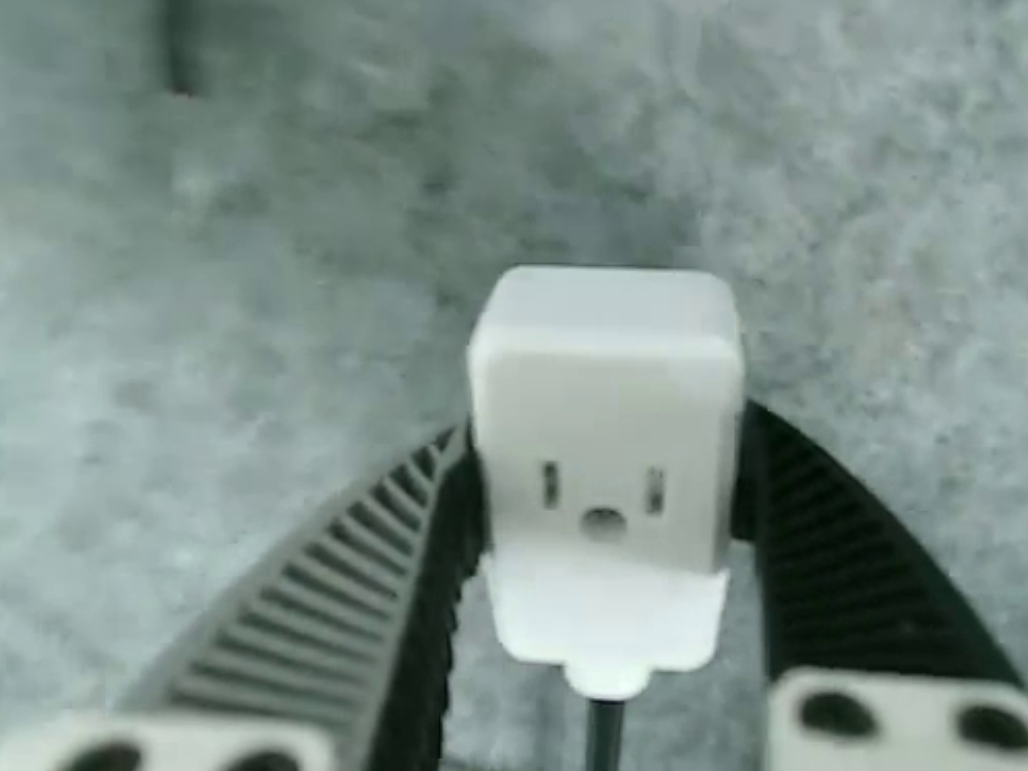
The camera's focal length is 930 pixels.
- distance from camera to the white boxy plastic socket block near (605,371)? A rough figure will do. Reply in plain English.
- The white boxy plastic socket block near (605,371) lies at roughly 10cm from the camera.
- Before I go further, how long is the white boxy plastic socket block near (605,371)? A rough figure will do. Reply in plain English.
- Measured end to end, the white boxy plastic socket block near (605,371) is approximately 6cm.
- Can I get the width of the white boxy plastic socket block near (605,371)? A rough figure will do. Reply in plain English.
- Width-wise, the white boxy plastic socket block near (605,371) comes in at 3cm.
